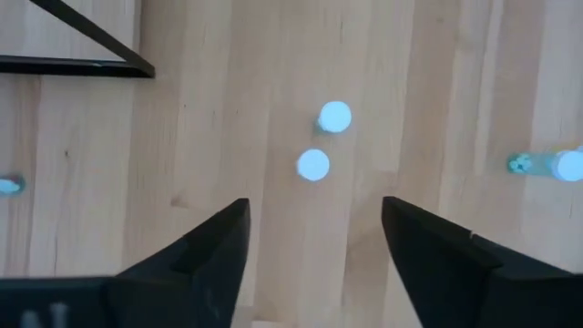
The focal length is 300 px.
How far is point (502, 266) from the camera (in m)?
0.059
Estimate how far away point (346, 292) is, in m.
0.315
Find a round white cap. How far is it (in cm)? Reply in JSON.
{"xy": [312, 162], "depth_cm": 24.8}
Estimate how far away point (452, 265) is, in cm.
6.9
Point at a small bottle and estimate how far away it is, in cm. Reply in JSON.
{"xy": [559, 165], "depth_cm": 25.5}
